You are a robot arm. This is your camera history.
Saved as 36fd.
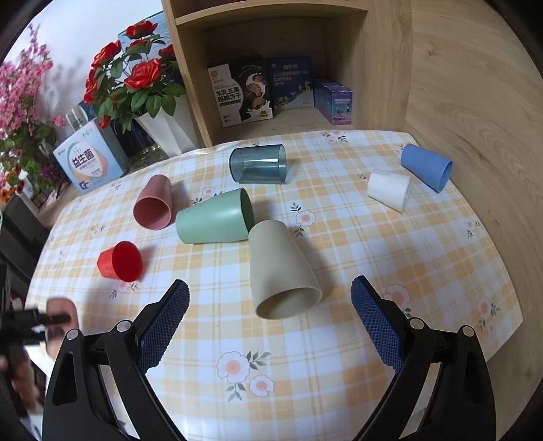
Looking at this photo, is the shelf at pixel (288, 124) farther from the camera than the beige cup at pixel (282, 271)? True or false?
true
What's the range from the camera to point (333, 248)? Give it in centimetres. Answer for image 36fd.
28 cm
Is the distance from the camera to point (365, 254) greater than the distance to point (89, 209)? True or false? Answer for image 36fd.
false
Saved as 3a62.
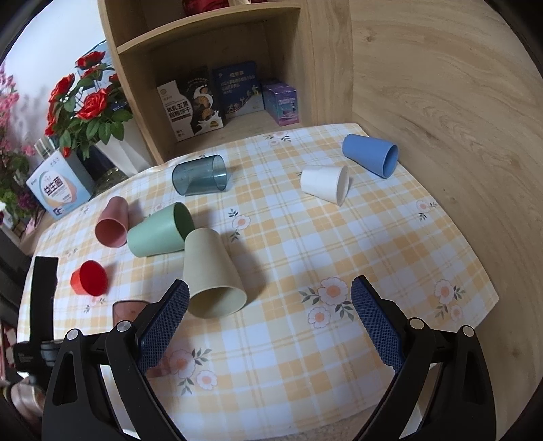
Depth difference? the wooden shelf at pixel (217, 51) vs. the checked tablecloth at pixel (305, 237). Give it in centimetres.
25 cm
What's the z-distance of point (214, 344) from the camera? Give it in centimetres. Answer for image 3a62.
22 cm
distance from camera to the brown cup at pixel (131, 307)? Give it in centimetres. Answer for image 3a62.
16 cm
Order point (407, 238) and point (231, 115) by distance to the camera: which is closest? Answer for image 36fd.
point (407, 238)
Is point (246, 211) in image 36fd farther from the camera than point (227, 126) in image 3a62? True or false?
false
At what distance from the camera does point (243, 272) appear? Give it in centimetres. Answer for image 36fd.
28 cm
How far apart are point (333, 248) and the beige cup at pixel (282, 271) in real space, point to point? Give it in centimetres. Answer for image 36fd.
12 cm
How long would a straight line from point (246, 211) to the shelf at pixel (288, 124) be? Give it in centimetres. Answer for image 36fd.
43 cm
